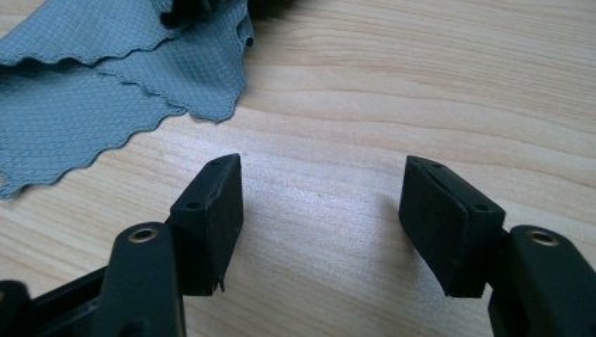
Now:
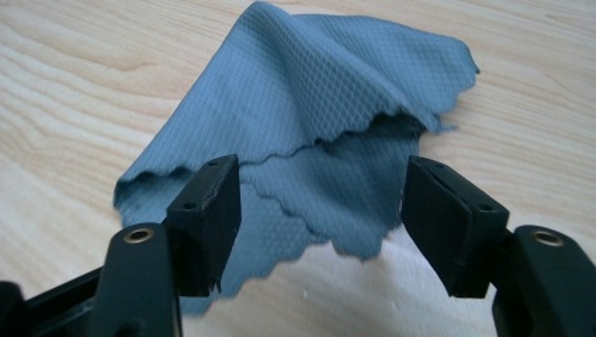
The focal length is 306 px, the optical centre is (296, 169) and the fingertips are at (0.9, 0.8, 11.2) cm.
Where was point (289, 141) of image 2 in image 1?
[152, 37]
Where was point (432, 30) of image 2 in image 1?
out of view
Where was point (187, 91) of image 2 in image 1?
[44, 0]
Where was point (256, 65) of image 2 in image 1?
out of view
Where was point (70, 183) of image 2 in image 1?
out of view
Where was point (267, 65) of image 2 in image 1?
out of view
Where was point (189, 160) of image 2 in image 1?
[39, 53]
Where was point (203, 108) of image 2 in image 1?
[59, 11]
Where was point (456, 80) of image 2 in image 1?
out of view
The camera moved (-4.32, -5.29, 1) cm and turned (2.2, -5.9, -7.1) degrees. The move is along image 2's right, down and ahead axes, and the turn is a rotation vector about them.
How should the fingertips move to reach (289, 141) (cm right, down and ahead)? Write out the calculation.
Same point in image 1: (152, 37)
Lens distortion: small
With the camera's turn undone = (152, 37) rotated by (-2.2, 5.9, 7.1) degrees = (206, 42)
Parallax in y = 42 - 141 = -99 px
Pixels from centre = 42 - 169 = -127 px
Depth = (focal length * move down - pixels from centre * move ahead) / parallax = (306 * (-5.29) - (-127) * 1) / (-99) = (-1618.74 - (-127)) / (-99) = -1491.74 / (-99) = 15.1 cm
Right of the camera = (x - centre x) * depth / focal length = (289 - 296) * 15.1 / 306 = -0.3 cm
Down from the camera = (y - centre y) * depth / focal length = (141 - 169) * 15.1 / 306 = -1.4 cm
From the fingertips = (right, down, depth) - fingertips = (-0.3, -1.4, 15.1) - (0.9, 0.8, 11.2) = (-1.2, -2.2, 3.9) cm
Is that point where the fingertips would close? no
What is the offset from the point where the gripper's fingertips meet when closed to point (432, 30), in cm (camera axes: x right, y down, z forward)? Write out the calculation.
Same point in image 1: out of view, so can't triangulate
Depth ~ 19.5 cm
Right of the camera = (x - centre x) * depth / focal length = (432 - 296) * 19.5 / 306 = 8.7 cm
Down from the camera = (y - centre y) * depth / focal length = (30 - 169) * 19.5 / 306 = -8.9 cm
From the fingertips = (right, down, depth) - fingertips = (8.7, -8.9, 19.5) - (0.9, 0.8, 11.2) = (7.8, -9.7, 8.3) cm
Is that point where the fingertips would close? no
